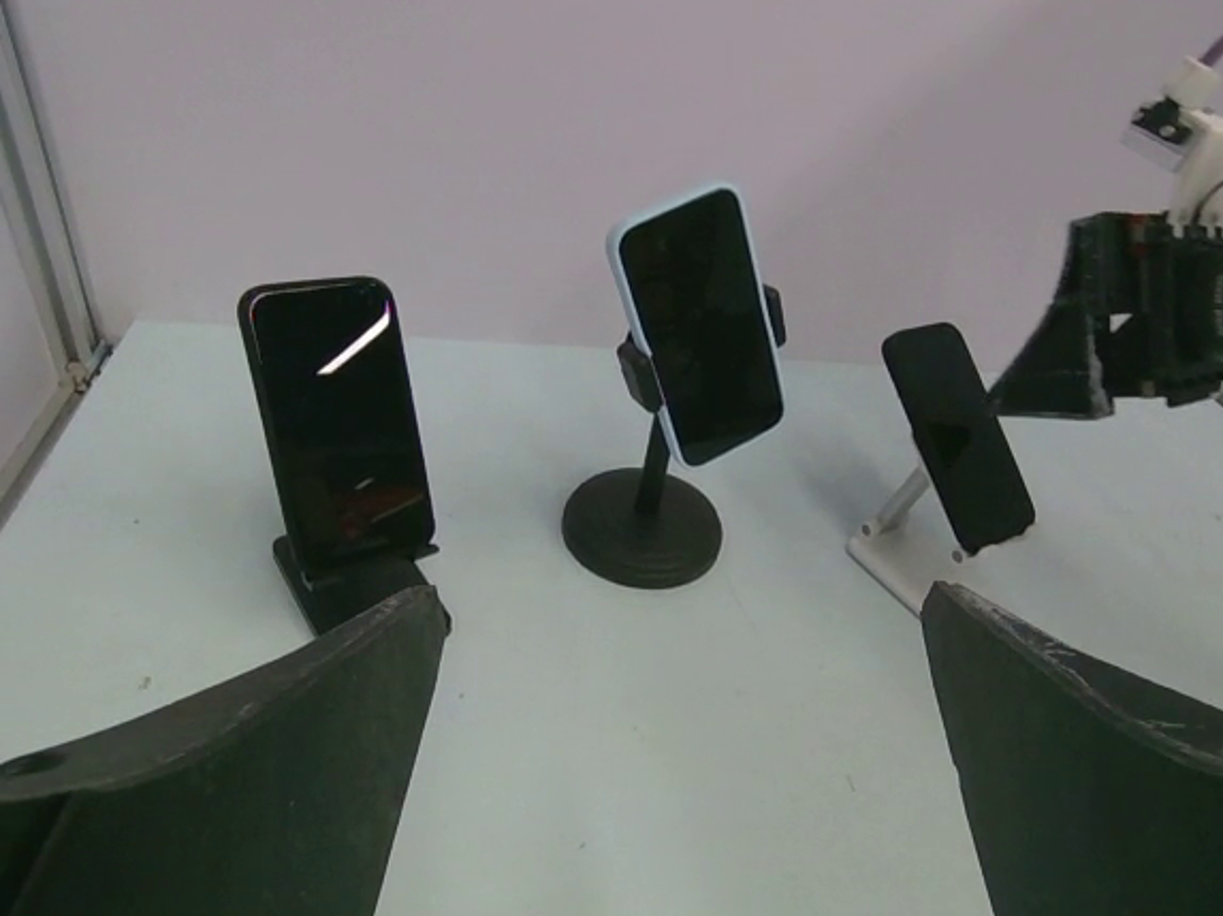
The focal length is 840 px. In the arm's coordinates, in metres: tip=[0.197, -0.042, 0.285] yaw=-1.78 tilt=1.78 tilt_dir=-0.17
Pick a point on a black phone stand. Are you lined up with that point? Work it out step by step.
Black phone stand: at (637, 526)
Going straight down, the gripper lands: below the image
Offset right in the image ≈ 0.013 m
Offset up in the image ≈ 0.328 m
Image right, in the arm's axes = (cos(yaw), sin(yaw)) = (cos(-1.78), sin(-1.78)) = (-0.208, -0.978)
Image up, in the arm's axes = (-sin(yaw), cos(yaw)) = (0.978, -0.208)
Move = offset right × image right + offset up × image up = 0.013 × (-0.208, -0.978) + 0.328 × (0.978, -0.208) = (0.318, -0.081) m
New position = tip + move = (0.197, -0.042) + (0.318, -0.081) = (0.515, -0.123) m
Distance to move = √(0.318² + (-0.081)²) = 0.328 m
Lined up (within 0.02 m)? 0.328 ≥ 0.02, so no
